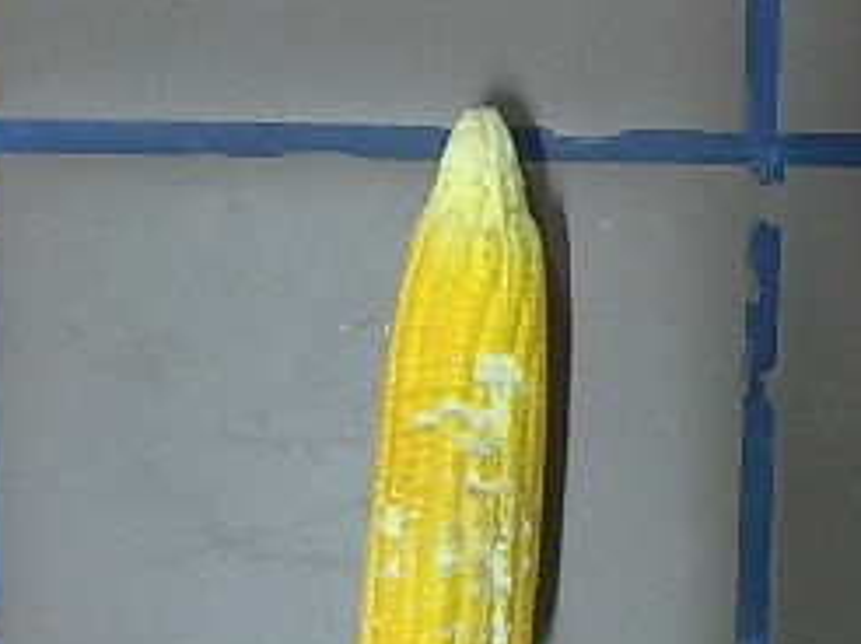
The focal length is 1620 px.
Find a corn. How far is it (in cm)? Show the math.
Pixel: (453, 551)
Edges: (380, 425), (544, 439)
Size in the image = sqrt((544 - 380)**2 + (439 - 425)**2) = 165 px
True size ~ 4.6 cm
Distance = focal length * true size / size in the image = 1620 * 4.6 / 165 = 45.2 cm
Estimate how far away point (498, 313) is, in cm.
45.0
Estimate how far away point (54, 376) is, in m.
0.49
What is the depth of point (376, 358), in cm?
49.4
